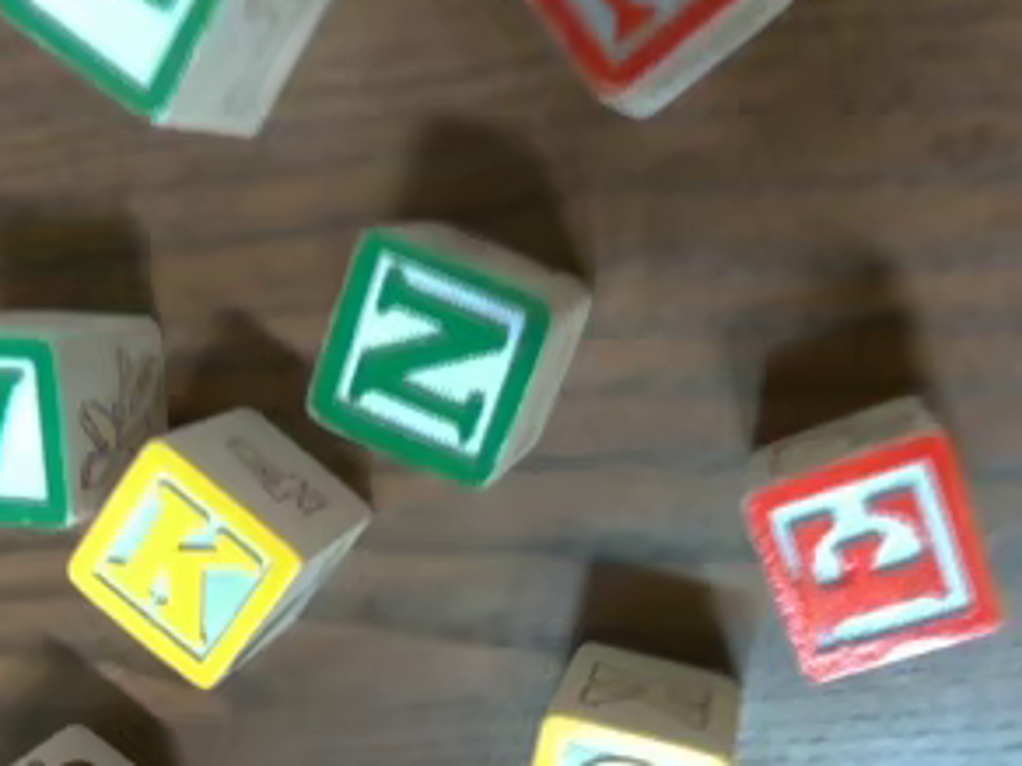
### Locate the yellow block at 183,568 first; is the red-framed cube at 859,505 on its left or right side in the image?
right

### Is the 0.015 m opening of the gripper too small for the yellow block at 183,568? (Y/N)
Y

